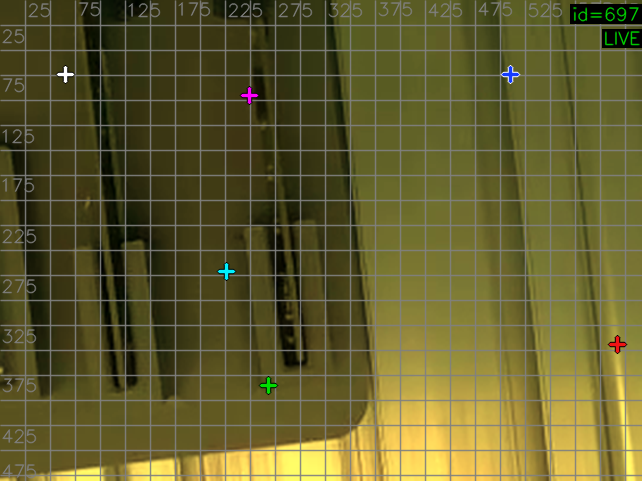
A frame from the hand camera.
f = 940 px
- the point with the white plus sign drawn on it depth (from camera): 216mm.
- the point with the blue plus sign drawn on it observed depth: 231mm.
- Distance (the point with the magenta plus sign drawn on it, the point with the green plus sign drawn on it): 69mm.
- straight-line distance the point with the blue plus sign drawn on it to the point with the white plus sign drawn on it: 106mm.
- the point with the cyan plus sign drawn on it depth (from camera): 216mm.
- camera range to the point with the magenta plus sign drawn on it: 220mm.
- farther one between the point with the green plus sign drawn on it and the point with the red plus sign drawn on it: The point with the red plus sign drawn on it.
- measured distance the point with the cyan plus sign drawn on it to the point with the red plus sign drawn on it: 96mm.
